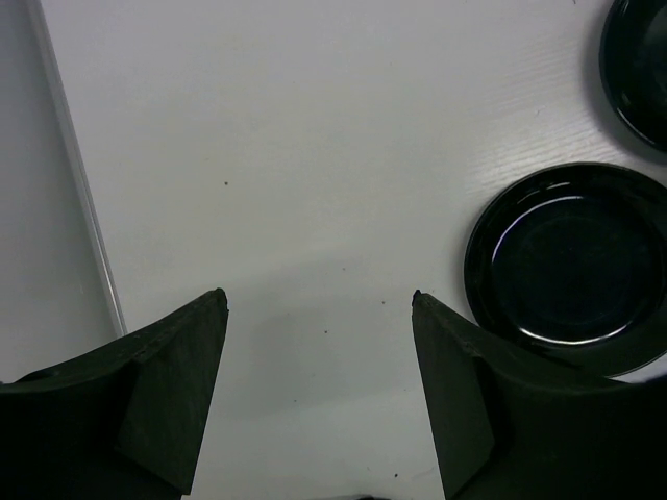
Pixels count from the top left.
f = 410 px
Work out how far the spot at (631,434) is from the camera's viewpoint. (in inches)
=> ~1.8 in
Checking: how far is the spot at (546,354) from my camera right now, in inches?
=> ~11.6 in
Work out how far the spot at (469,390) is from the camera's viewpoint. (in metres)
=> ~0.090 m
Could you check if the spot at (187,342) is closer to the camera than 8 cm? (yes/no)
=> no
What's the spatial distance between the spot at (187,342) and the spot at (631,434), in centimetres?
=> ~9.5 cm
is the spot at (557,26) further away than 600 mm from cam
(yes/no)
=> no
